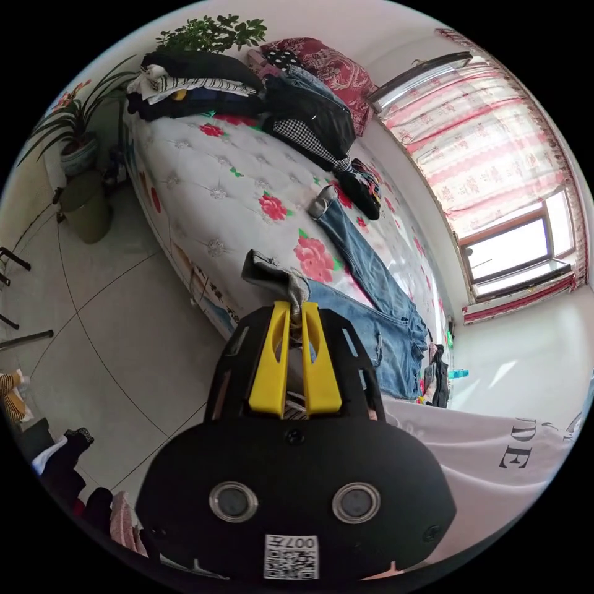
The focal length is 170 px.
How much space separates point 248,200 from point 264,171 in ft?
0.559

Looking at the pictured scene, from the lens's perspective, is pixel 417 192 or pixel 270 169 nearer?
pixel 270 169

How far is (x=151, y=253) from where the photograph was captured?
940 mm

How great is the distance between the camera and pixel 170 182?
29.2 cm

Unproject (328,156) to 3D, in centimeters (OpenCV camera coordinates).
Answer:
(13.6, -66.5, 63.4)

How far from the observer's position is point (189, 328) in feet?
3.320

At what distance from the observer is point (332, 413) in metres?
0.061

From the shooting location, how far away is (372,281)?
647 millimetres

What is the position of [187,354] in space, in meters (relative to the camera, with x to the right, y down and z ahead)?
(-0.716, 0.337, 0.957)

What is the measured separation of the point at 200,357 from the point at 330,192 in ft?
3.819

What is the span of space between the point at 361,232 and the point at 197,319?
110.9 cm

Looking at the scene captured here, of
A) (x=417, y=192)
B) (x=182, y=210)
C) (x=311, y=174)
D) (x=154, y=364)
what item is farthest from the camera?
(x=417, y=192)

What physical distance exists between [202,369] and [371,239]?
4.099 feet

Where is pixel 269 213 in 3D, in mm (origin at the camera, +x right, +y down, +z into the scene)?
(-76, -229, 418)

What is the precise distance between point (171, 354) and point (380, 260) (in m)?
1.289

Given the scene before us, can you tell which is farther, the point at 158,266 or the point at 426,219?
the point at 426,219

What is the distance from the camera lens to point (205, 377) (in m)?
0.985

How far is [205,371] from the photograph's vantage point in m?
0.996

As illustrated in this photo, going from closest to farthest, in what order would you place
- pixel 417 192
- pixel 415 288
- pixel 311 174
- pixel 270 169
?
pixel 270 169 → pixel 311 174 → pixel 415 288 → pixel 417 192

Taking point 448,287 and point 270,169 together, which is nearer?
point 270,169

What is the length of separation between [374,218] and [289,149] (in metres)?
0.540

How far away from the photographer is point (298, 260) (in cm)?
43.6

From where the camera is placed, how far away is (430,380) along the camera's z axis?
86.6 centimetres
